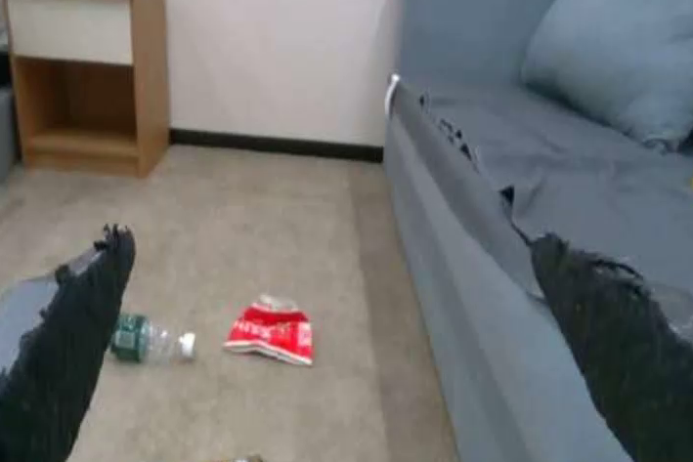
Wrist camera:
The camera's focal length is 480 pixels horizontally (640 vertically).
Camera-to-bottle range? 85.8 cm.
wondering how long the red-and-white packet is 15.3 cm.
